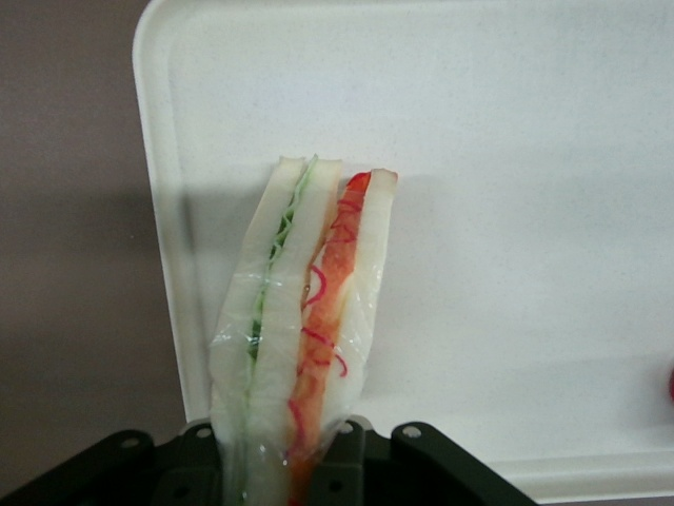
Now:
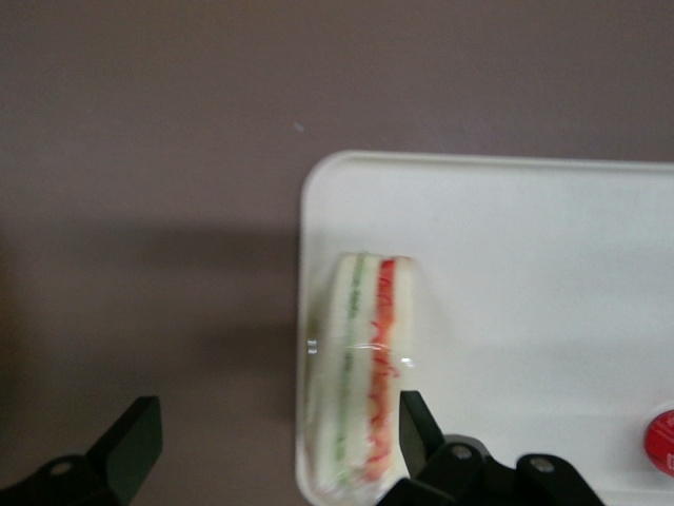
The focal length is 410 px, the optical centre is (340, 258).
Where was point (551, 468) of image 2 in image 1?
on the gripper
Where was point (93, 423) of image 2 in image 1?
out of view
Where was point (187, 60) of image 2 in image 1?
out of view
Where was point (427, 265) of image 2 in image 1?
[348, 165]
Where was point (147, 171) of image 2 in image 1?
out of view
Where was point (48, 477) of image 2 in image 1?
on the gripper
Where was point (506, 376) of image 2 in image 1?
[478, 318]
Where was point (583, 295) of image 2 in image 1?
[582, 190]
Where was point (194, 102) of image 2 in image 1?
out of view
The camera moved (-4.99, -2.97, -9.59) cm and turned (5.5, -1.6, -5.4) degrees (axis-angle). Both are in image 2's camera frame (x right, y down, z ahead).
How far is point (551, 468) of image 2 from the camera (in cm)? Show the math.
In image 1: it moves with the camera, so can't triangulate
Estimated depth ≈ 9.7 cm
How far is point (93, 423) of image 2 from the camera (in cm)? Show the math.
In image 1: out of view, so can't triangulate
Estimated depth ≈ 31.6 cm
